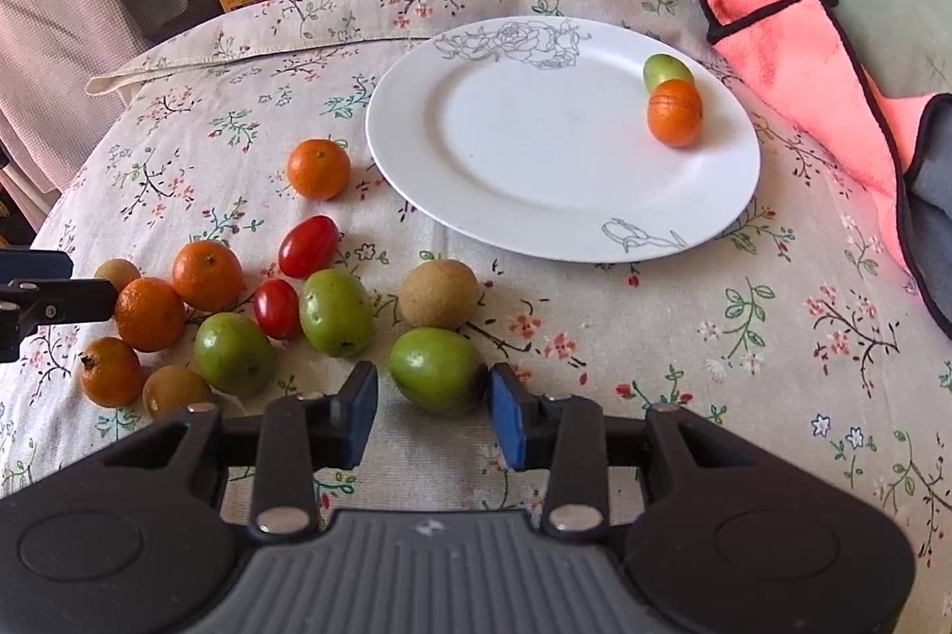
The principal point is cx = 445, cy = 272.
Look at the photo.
Q1. Tell me the x, y and z of the pink mitt as seen from the camera, in cm, with x right, y down, z forward.
A1. 22.5, -14.4, 23.8

